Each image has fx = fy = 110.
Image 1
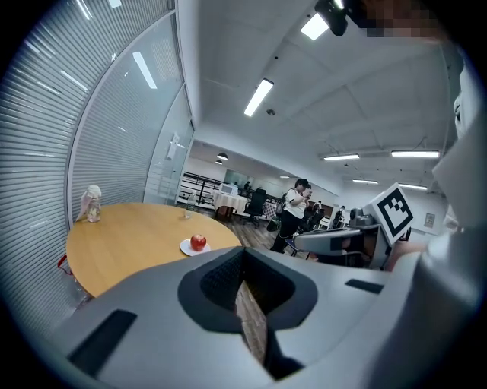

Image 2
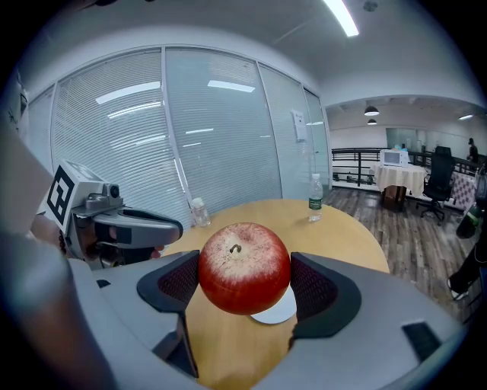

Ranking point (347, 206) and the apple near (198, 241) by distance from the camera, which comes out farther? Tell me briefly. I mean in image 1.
Farther: point (347, 206)
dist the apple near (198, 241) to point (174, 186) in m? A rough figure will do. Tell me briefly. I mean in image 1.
Around 2.7 m, point to point.
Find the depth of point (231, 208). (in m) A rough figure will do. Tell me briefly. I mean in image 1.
Close to 3.2 m.
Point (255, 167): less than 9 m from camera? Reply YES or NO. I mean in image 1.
YES
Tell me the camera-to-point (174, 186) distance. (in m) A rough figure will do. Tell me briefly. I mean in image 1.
That's 2.7 m.
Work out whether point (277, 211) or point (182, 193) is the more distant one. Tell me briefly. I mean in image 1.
Probably point (182, 193).
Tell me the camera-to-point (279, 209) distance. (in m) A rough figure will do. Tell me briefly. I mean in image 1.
Estimated at 2.1 m.
